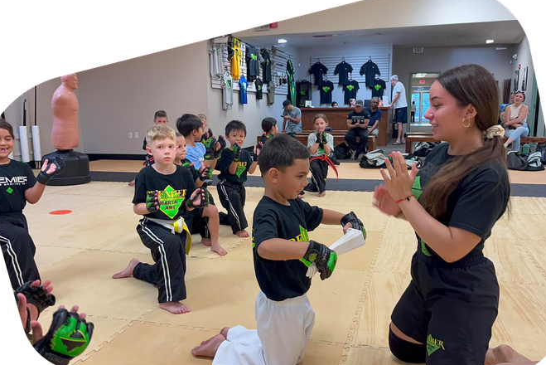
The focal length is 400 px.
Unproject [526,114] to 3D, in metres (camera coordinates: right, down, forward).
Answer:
(3.91, -1.04, 6.18)

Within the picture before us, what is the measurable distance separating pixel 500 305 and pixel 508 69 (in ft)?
15.2

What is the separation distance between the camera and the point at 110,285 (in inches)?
114

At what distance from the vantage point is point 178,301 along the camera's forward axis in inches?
101

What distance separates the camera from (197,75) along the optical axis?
107 inches

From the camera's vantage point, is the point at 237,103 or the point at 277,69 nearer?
the point at 237,103

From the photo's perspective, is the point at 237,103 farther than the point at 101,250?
Yes

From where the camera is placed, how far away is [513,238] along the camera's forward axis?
12.1ft

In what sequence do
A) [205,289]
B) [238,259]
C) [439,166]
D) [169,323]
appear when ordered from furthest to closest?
[238,259] > [205,289] > [169,323] > [439,166]

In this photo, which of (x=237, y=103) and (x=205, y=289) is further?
(x=237, y=103)

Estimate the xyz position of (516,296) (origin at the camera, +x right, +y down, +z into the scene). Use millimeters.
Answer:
(1560, 730, 2569)

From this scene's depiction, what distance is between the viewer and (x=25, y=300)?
1.14 meters

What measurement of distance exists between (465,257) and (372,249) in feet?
6.57

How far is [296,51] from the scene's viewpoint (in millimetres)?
7695

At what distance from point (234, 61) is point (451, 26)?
3.16 meters

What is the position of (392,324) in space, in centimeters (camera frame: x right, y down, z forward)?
(55, 66, 187)

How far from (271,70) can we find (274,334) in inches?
201

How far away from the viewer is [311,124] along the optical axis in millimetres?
10703

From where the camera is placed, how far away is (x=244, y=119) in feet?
18.6

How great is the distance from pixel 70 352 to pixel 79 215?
401cm

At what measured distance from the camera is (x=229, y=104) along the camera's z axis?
177 inches

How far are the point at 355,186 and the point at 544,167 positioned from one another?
3892 millimetres

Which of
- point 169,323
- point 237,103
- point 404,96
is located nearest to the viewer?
point 169,323
